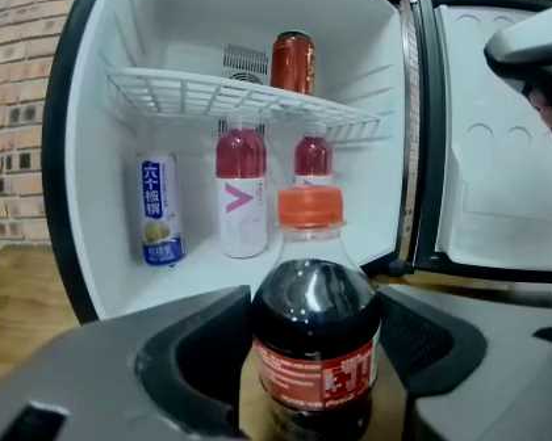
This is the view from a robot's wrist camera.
Input: Depth order question: does the bottle at (314, 306) come after the red can at (295, 62) going away from the camera?
Output: nope
Input: Depth order question: does the spot at (433, 281) come after the spot at (143, 268) going away from the camera?
Output: yep
Input: Depth order question: does the blue-and-white can at (157, 208) come after the spot at (371, 213) going away from the camera?
Output: nope
Input: Depth order question: does the spot at (122, 176) come after the spot at (314, 271) going away from the camera?
Output: yep
